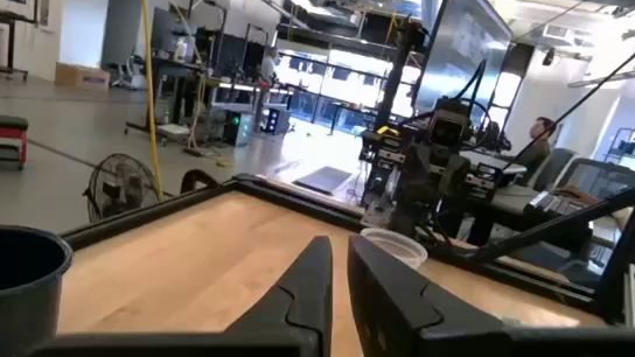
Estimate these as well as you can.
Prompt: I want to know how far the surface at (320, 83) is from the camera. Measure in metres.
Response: 5.294

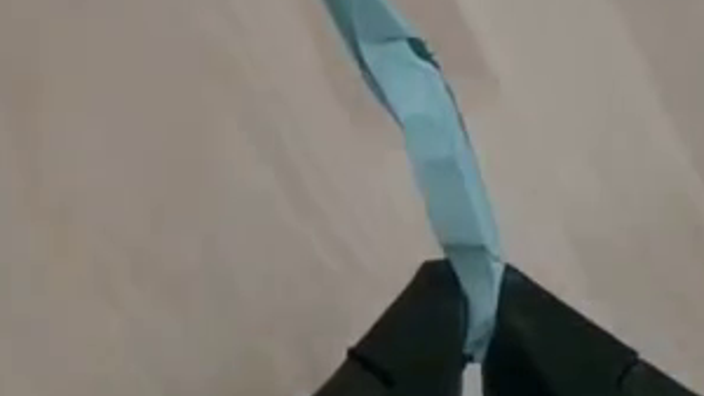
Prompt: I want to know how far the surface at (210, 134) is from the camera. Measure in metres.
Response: 0.219

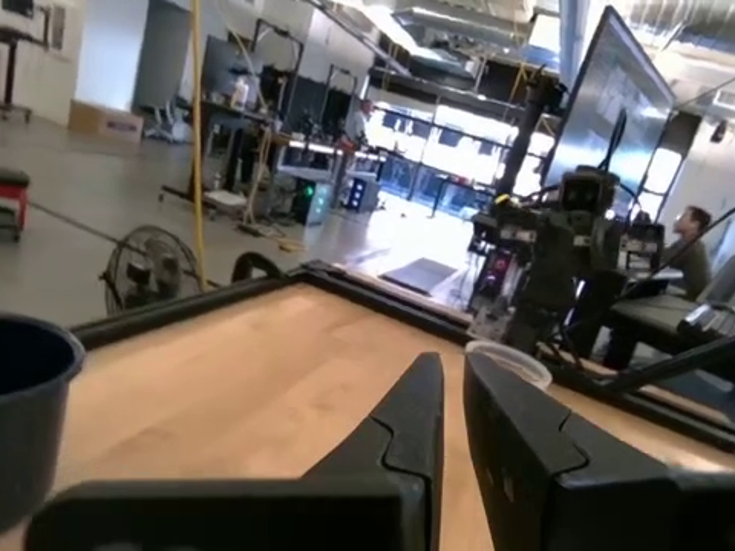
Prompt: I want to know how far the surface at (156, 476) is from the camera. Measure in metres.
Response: 0.348

